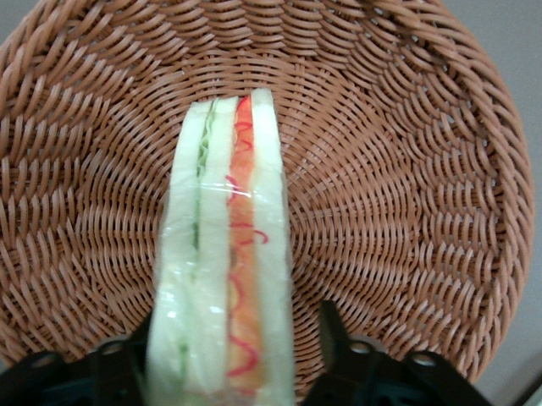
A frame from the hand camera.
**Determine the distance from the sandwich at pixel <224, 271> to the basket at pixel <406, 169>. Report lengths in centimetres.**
13 cm

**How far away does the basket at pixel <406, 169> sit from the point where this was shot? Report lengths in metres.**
0.20 m

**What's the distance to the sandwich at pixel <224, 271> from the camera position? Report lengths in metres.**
0.13 m

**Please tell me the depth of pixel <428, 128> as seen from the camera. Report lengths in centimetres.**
18 cm

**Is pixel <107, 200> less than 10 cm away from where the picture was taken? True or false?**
false

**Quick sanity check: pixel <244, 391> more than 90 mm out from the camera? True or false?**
true

